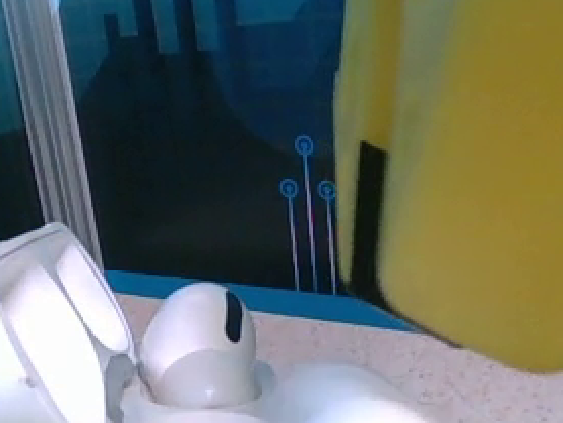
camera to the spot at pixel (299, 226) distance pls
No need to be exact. I'd estimate 71 cm.
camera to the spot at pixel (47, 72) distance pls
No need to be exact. I'd estimate 76 cm.
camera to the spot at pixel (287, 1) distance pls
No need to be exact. I'd estimate 65 cm.
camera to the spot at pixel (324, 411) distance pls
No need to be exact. I'd estimate 7 cm.
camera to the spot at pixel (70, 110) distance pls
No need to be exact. I'd estimate 78 cm.
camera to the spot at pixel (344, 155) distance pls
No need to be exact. I'd estimate 9 cm.
